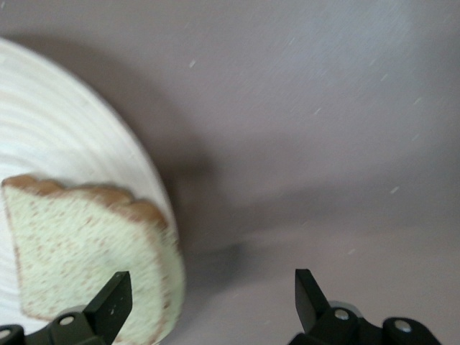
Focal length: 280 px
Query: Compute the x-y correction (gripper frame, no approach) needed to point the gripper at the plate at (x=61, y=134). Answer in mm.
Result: left by 105mm, then up by 83mm
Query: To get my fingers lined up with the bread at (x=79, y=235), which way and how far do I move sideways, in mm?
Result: left by 90mm
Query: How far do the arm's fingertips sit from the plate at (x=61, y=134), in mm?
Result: around 138mm
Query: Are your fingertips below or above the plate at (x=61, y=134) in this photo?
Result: below
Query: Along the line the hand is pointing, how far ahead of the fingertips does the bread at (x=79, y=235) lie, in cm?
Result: around 2.2cm
